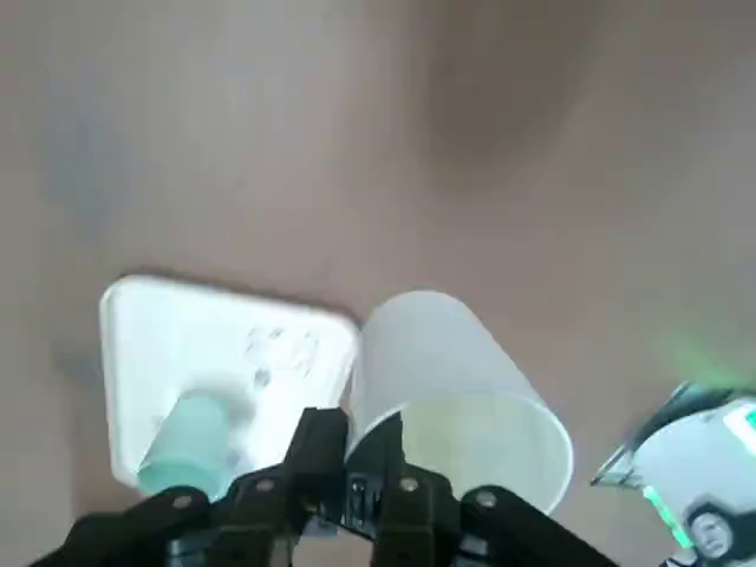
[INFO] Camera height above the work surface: 13 inches
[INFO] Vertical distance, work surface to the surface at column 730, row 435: 2 inches
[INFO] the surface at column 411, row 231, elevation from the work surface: 0 inches
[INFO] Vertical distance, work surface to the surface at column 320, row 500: 10 inches
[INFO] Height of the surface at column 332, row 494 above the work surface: 10 inches
